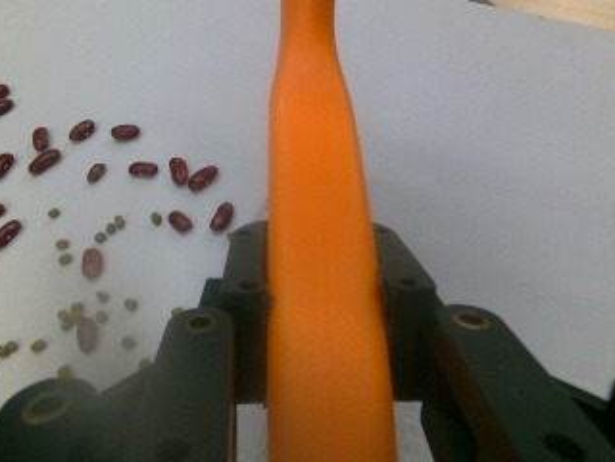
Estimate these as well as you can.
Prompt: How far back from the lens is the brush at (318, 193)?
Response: Maybe 8.8 cm.

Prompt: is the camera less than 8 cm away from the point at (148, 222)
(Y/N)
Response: N

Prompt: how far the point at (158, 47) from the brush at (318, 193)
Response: ~21.8 cm

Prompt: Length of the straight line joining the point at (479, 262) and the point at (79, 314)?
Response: About 16.6 cm, straight-line.

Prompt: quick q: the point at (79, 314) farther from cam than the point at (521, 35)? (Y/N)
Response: N

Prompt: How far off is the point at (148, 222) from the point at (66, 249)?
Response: Just about 3.9 cm.

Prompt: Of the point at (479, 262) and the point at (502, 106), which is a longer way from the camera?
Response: It's the point at (502, 106).

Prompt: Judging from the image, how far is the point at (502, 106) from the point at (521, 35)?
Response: That's roughly 6.2 cm.

